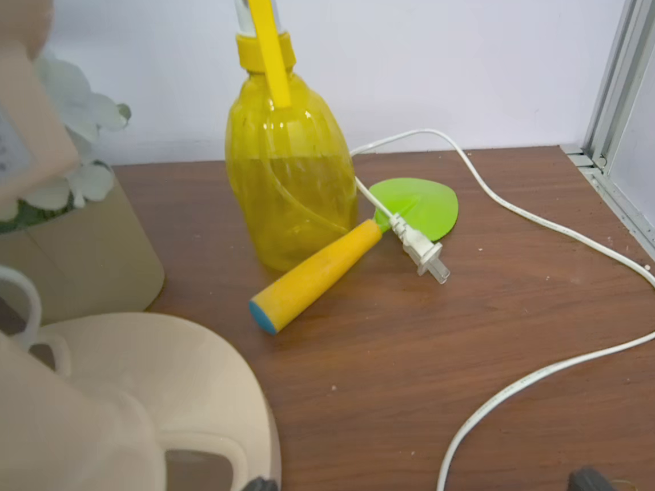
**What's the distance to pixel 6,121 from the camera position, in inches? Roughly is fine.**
It's about 5 in away.

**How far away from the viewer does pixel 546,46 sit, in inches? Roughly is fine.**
Close to 15 in.

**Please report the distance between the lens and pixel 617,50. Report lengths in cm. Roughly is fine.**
Maybe 38 cm.

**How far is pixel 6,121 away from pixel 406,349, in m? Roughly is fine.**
Close to 0.20 m.

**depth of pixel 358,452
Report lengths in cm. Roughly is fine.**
Estimated at 19 cm.

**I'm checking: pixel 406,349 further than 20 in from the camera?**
Nope.

